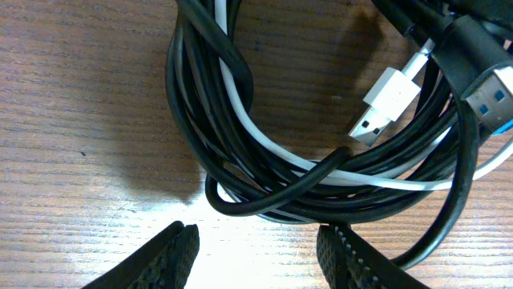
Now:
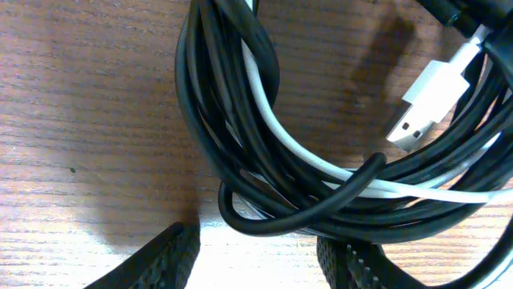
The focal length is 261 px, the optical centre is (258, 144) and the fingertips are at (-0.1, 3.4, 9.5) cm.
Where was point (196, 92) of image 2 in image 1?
[183, 95]
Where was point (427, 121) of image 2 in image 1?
[385, 120]
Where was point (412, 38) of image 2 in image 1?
[383, 36]
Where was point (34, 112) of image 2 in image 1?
[49, 104]
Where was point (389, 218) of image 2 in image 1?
[351, 203]
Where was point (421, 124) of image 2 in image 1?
[379, 122]
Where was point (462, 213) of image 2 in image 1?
[412, 199]
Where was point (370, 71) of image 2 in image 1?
[345, 66]
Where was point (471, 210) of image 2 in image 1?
[419, 197]
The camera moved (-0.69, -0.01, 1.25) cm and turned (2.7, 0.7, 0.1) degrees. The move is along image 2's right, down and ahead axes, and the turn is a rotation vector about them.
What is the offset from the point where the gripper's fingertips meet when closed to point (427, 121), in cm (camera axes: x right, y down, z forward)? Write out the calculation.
Same point in image 1: (385, 120)
Lens distortion: small
Corrected for the turn = (385, 120) rotated by (-2.7, -0.7, -0.1) degrees = (381, 132)
Parallax in x = 381 - 427 = -46 px
Pixels from centre = 381 - 258 = 123 px
Depth = (focal length × move right - pixels from centre × move ahead) / parallax = (261 × (-0.69) - 123 × 1.25) / (-46) = (-180.09 - 153.75) / (-46) = -333.84 / (-46) = 7.3 cm
Right of the camera = (x - centre x) × depth / focal length = (427 - 258) × 7.3 / 261 = 4.7 cm
Down from the camera = (y - centre y) × depth / focal length = (121 - 144) × 7.3 / 261 = -0.6 cm
From the fingertips = (right, down, depth) - fingertips = (4.7, -0.6, 7.3) - (-0.1, 3.4, 9.5) = (4.8, -4.0, -2.2) cm
Is that point where the fingertips would close? no
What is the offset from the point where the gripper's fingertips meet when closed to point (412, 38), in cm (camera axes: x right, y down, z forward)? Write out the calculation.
Same point in image 1: (383, 36)
Lens distortion: small
Corrected for the turn = (383, 36) rotated by (-2.7, -0.7, -0.1) degrees = (377, 50)
Parallax in x = 377 - 412 = -35 px
Pixels from centre = 377 - 258 = 119 px
Depth = (focal length × move right - pixels from centre × move ahead) / parallax = (261 × (-0.69) - 119 × 1.25) / (-35) = (-180.09 - 148.75) / (-35) = -328.84 / (-35) = 9.4 cm
Right of the camera = (x - centre x) × depth / focal length = (412 - 258) × 9.4 / 261 = 5.5 cm
Down from the camera = (y - centre y) × depth / focal length = (38 - 144) × 9.4 / 261 = -3.8 cm
From the fingertips = (right, down, depth) - fingertips = (5.5, -3.8, 9.4) - (-0.1, 3.4, 9.5) = (5.6, -7.2, -0.1) cm
Is that point where the fingertips would close? no
